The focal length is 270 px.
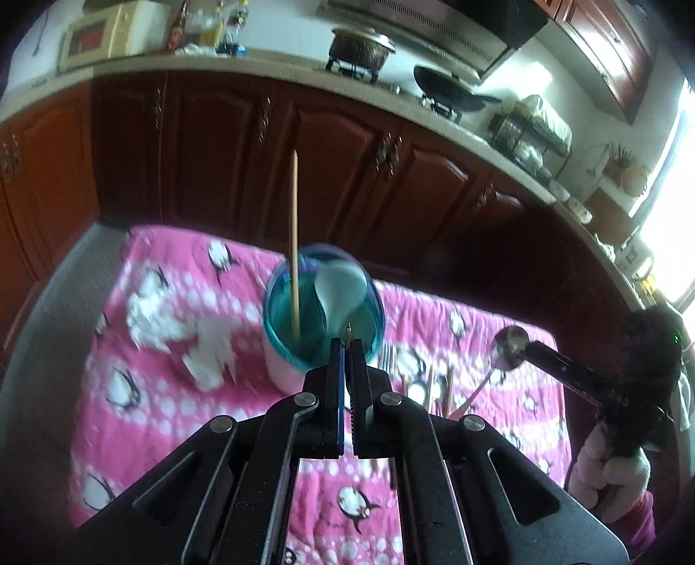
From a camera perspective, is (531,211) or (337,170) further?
(531,211)

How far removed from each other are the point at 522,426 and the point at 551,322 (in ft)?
2.380

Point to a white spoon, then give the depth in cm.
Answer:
(341, 289), 28.4 cm

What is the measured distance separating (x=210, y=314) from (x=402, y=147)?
77.8 centimetres

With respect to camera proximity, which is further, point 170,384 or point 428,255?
point 428,255

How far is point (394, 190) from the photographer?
2.991 ft

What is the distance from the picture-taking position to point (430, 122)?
0.708 meters

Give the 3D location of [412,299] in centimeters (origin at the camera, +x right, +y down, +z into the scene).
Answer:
(10.5, 2.3, 40.3)

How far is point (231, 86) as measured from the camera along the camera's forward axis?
60.1 centimetres

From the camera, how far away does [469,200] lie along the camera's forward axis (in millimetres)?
934

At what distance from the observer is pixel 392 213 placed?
0.981m

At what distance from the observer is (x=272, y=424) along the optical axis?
0.066 m

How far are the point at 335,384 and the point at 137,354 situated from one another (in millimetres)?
286

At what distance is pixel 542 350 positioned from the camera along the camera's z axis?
6.67 inches

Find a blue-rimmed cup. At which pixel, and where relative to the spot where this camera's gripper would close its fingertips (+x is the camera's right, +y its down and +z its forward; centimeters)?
[324, 315], offset (-2.1, -0.2, 15.3)

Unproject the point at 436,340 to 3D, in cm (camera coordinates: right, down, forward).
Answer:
(14.8, 8.9, 40.5)

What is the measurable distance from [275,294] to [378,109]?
0.737m

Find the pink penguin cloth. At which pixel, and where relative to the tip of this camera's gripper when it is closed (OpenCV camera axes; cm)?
(174,304), offset (-21.0, -0.9, 15.4)

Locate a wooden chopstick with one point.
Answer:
(294, 244)

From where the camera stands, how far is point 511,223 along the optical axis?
1.004m

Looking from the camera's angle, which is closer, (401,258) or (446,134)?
(446,134)
